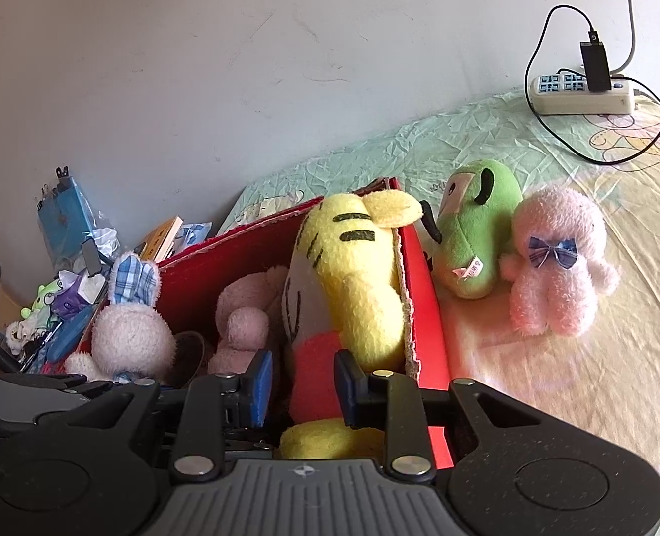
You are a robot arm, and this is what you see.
### Depth-wise, which is further back, pixel (22, 256) or pixel (210, 155)?
Pixel (22, 256)

### how far pixel (427, 153) from pixel (526, 187)
Report lengths in inches.
Roughly 7.3 inches

### What depth does the camera see pixel (427, 153) at, in inches?
Roughly 20.2 inches

